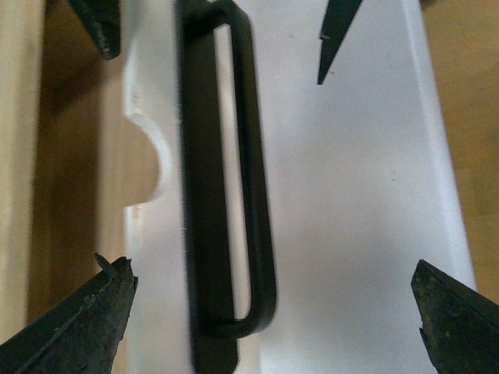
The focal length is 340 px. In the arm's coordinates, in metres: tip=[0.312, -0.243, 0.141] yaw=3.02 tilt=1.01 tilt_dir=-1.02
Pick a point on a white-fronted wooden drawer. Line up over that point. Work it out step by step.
White-fronted wooden drawer: pixel (337, 210)
Where the gripper would land: (440, 281)
Offset right in the picture ≈ -0.077 m
Offset up in the picture ≈ 0.061 m
Picture right, in the arm's axes = (cos(yaw), sin(yaw)) = (cos(3.02), sin(3.02)) = (-0.993, 0.121)
Picture up, in the arm's axes = (-sin(yaw), cos(yaw)) = (-0.121, -0.993)
Move = offset right × picture right + offset up × picture up = -0.077 × (-0.993, 0.121) + 0.061 × (-0.121, -0.993) = (0.069, -0.070) m
New position = tip + move = (0.312, -0.243) + (0.069, -0.070) = (0.381, -0.313) m
Length of the move = √(0.069² + (-0.070)²) = 0.098 m
Already lined up (within 0.02 m)? 0.098 ≥ 0.02, so no
